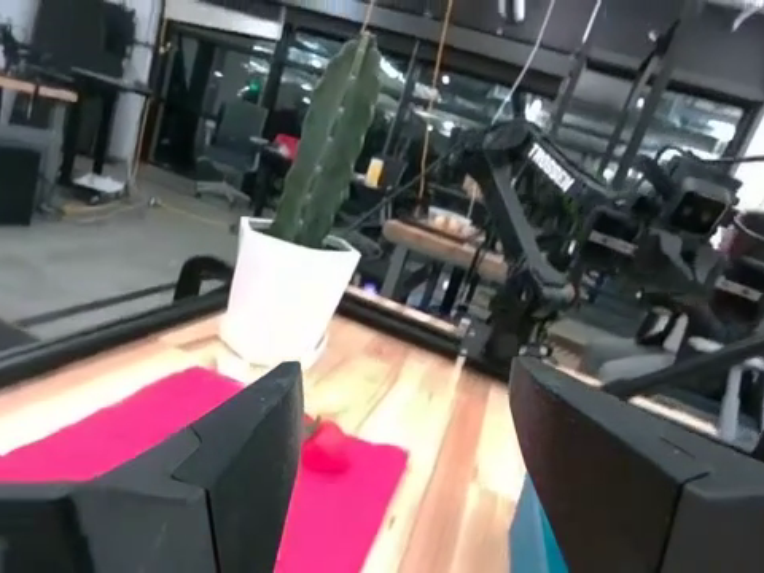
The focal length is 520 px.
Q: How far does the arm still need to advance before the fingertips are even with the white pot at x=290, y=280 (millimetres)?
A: About 416 mm
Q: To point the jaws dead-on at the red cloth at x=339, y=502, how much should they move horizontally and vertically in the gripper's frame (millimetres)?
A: 24 mm to the left, 228 mm down
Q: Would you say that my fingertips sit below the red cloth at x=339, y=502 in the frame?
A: No
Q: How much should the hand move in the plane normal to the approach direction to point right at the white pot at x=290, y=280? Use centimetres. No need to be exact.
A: 8 cm to the left, 12 cm down
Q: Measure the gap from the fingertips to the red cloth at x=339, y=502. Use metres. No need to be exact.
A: About 0.31 m
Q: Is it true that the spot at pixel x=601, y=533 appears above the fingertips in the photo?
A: No
